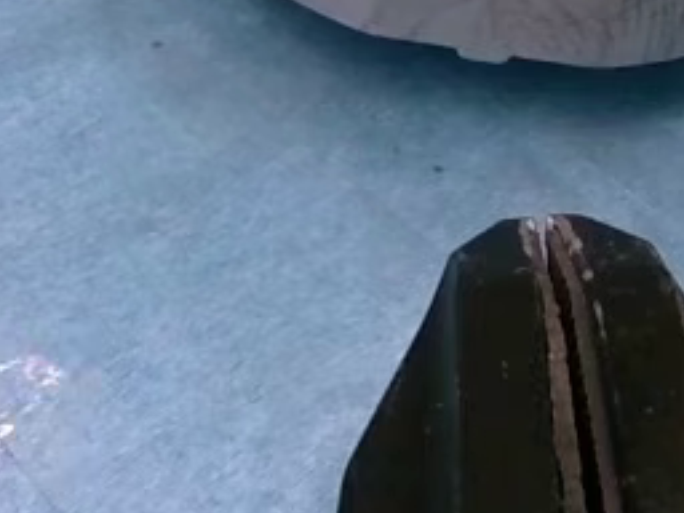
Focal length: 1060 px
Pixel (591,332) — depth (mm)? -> 76 millimeters
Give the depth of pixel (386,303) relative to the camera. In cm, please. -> 11 centimeters
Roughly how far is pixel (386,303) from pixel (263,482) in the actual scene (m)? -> 0.02 meters
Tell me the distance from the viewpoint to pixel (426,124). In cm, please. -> 13 centimeters
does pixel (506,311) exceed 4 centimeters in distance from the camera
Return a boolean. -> true
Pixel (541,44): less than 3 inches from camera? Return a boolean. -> false
